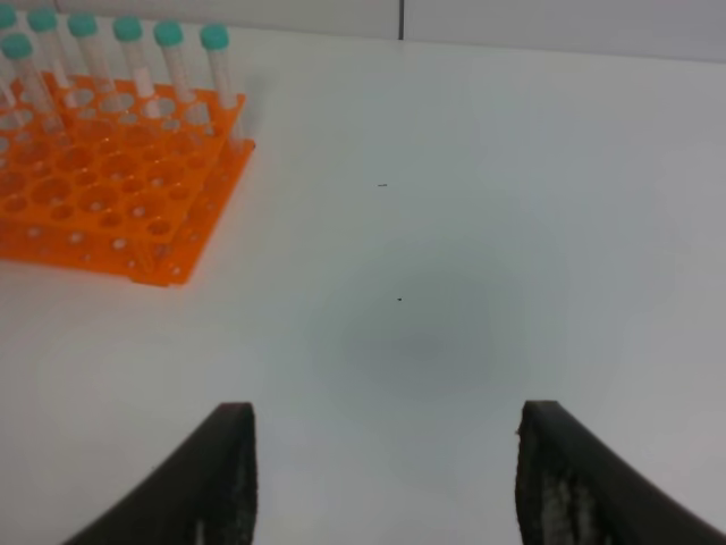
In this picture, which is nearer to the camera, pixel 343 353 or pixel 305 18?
pixel 343 353

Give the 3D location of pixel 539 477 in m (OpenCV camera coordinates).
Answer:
(0.027, 0.031, 0.107)

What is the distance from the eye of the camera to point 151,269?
19.54 inches

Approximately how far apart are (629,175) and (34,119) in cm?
47.6

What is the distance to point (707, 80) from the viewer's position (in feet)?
2.22

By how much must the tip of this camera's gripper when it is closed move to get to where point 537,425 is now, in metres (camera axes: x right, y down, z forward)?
(0.024, -0.007, -0.013)

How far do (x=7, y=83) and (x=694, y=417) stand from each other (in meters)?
0.56

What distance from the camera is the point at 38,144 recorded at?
52.5 centimetres

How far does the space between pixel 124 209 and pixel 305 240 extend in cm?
13.3

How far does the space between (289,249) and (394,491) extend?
203mm

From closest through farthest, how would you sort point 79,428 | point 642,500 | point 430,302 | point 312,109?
1. point 642,500
2. point 79,428
3. point 430,302
4. point 312,109

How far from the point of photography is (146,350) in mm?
466

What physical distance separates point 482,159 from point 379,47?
0.19 meters

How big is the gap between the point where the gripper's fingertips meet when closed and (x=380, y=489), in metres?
0.30

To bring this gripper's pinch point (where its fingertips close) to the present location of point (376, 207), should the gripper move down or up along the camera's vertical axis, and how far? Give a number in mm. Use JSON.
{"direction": "up", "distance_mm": 84}

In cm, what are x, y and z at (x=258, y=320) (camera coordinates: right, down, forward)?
(-7.5, 3.3, 48.3)

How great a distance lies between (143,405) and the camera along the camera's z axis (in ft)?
1.44

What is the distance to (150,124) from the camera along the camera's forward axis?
543 millimetres

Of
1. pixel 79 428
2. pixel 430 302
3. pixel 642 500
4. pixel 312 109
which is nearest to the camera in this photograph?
pixel 642 500

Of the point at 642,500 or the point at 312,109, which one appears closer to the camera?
the point at 642,500

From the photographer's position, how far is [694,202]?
22.23 inches

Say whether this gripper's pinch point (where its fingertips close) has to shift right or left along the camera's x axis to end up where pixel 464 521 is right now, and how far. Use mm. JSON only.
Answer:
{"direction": "right", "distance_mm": 54}

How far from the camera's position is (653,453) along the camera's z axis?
16.64 inches

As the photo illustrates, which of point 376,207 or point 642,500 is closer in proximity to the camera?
point 642,500

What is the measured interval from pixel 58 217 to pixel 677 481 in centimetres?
43.4

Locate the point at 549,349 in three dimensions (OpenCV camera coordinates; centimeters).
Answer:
(12.5, 5.1, 47.1)

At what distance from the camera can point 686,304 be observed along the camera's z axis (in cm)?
49.7
